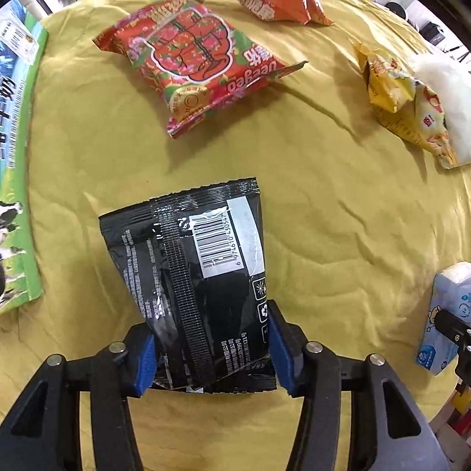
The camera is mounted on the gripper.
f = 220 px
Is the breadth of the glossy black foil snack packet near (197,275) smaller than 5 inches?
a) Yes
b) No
a

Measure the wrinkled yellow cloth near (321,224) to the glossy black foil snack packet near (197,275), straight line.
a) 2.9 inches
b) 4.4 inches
a

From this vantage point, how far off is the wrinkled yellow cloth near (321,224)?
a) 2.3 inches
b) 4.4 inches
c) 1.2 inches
b

